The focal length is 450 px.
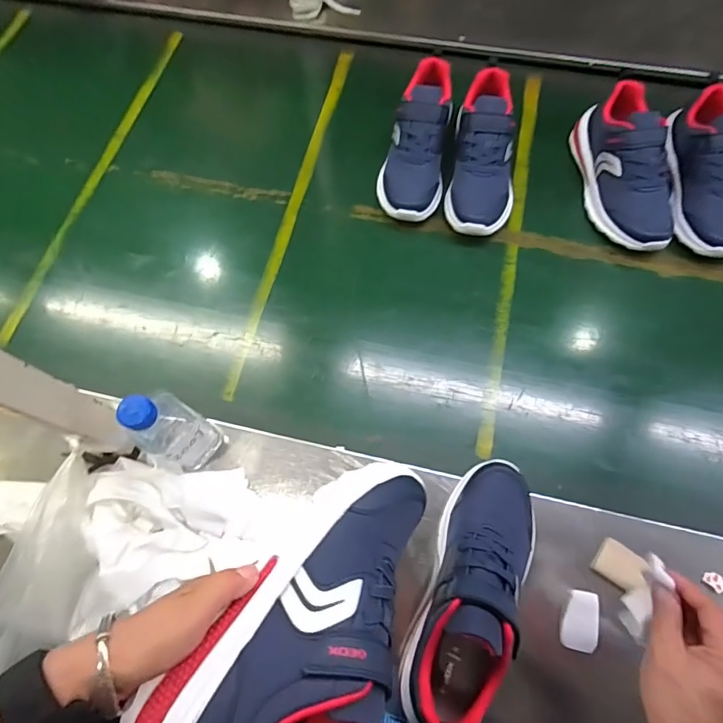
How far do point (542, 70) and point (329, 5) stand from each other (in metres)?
0.409

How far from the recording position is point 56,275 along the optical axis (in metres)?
0.696

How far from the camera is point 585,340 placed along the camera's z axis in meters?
0.625

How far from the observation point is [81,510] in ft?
1.674

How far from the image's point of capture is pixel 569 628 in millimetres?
478

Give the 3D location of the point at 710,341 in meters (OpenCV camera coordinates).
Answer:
(0.471, -0.027, 0.613)

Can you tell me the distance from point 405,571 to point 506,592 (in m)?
0.126

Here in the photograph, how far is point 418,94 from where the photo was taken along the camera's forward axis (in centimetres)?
65.6

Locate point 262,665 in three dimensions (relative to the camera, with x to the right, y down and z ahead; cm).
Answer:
(-6.1, 18.7, 27.9)

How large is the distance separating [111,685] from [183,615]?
0.048 m

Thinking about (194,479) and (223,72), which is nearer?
(194,479)

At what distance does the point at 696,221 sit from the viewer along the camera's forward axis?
654 mm

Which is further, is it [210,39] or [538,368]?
[210,39]

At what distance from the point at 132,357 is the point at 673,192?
2.741 feet

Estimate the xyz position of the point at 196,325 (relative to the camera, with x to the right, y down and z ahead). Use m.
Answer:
(-0.241, -0.052, 0.661)

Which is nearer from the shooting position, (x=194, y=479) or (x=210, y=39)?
(x=194, y=479)

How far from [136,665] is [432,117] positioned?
0.699 meters

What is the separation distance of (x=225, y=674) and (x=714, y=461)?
60.8cm

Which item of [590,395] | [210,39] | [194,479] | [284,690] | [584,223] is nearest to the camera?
[284,690]

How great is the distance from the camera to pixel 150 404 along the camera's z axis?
433mm

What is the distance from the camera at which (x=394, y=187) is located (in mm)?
688

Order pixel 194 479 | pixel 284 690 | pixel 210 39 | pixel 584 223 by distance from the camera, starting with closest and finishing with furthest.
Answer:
pixel 284 690
pixel 194 479
pixel 584 223
pixel 210 39

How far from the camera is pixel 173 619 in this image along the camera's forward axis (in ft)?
0.909
